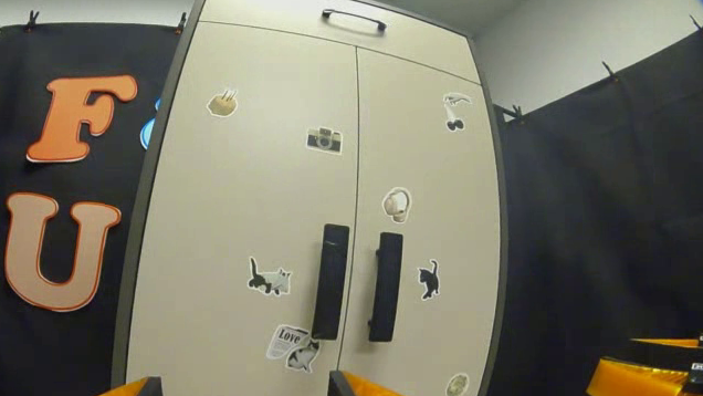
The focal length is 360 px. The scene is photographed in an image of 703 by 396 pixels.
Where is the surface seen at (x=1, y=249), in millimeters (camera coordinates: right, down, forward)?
(-840, 135, 540)

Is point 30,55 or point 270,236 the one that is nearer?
point 270,236

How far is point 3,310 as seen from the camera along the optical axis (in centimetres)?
51.1

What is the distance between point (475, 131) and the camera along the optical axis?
588mm

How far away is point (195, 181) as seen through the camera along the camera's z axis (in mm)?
393

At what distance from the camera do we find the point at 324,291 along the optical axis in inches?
15.48

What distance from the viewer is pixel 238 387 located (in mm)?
352

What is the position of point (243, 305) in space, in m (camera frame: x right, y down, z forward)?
(-0.120, 0.143, 0.378)

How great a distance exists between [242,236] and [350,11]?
515 millimetres

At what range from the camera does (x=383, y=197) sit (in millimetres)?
478

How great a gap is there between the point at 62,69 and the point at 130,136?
0.40 m

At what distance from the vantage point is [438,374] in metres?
0.44

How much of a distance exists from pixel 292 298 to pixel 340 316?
0.224 feet

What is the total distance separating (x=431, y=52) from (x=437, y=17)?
1.85 metres

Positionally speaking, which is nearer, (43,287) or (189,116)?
(189,116)

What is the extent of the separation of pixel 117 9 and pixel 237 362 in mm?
1409

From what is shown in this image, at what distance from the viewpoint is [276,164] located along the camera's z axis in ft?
1.44

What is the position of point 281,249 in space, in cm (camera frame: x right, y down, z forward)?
(-8.2, 7.0, 41.1)

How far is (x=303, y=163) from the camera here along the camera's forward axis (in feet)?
1.48

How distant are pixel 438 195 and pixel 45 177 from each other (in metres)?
0.89

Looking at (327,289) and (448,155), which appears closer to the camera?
(327,289)
